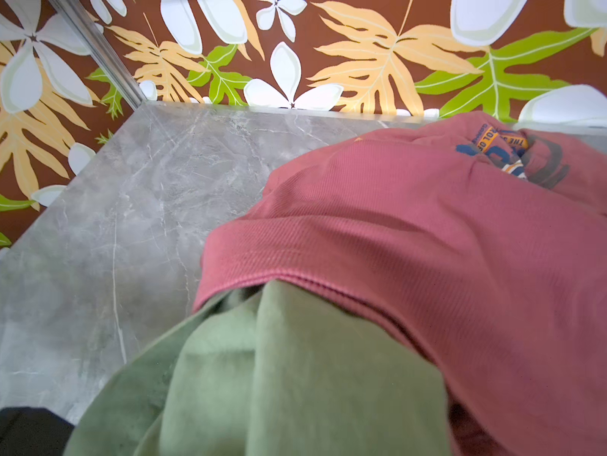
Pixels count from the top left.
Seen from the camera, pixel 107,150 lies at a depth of fifty-eight centimetres.
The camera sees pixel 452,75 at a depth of thirty-nine centimetres.
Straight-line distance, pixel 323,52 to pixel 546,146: thirty-four centimetres.
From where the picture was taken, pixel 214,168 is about forty-eight centimetres away.
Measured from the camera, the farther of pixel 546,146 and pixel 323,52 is pixel 323,52.
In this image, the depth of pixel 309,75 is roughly forty-eight centimetres.
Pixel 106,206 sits forty-nine centimetres from the camera.
